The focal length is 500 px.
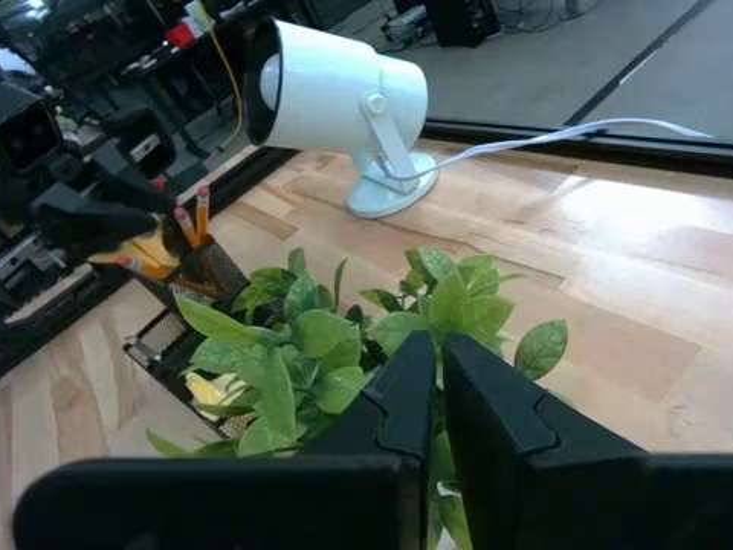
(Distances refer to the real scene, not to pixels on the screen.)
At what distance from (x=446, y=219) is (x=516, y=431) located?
1.303ft

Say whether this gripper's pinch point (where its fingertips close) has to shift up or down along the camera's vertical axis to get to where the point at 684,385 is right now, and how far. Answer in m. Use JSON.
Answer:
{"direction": "down", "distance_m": 0.040}

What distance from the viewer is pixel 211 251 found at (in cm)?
40.1

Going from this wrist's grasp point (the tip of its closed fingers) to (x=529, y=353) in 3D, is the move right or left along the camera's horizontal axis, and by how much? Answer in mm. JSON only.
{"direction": "right", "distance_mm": 39}

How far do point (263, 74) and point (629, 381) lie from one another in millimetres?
397

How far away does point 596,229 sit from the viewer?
353mm

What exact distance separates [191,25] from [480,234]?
3.64 m

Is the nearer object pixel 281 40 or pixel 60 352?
pixel 281 40

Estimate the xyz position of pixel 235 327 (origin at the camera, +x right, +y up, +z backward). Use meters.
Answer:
(-0.037, -0.015, -0.145)

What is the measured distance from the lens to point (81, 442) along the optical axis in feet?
1.49

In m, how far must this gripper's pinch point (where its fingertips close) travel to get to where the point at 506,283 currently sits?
0.26

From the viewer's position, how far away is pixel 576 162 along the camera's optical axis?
0.42 meters

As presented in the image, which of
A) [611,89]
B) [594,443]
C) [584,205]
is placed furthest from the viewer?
[611,89]

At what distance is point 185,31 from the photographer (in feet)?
11.16

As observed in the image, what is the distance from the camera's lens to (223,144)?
3475mm

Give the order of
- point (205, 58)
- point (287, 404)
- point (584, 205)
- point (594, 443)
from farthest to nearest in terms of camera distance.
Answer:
point (205, 58) → point (584, 205) → point (287, 404) → point (594, 443)

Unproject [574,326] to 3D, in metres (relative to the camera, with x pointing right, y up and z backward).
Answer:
(0.130, -0.032, -0.303)

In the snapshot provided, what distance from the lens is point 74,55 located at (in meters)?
3.71

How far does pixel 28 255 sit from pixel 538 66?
109.46 inches

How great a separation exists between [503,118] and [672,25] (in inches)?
37.66

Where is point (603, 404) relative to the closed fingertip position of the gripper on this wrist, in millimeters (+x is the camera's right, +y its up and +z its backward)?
(109, -52, -150)

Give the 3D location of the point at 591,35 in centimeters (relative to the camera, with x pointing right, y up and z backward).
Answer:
(122.7, 130.1, -260.2)

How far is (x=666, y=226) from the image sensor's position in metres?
0.33

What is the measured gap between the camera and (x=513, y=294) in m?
0.35

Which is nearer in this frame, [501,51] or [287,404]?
[287,404]

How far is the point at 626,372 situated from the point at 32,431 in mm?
537

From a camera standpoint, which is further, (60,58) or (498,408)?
(60,58)
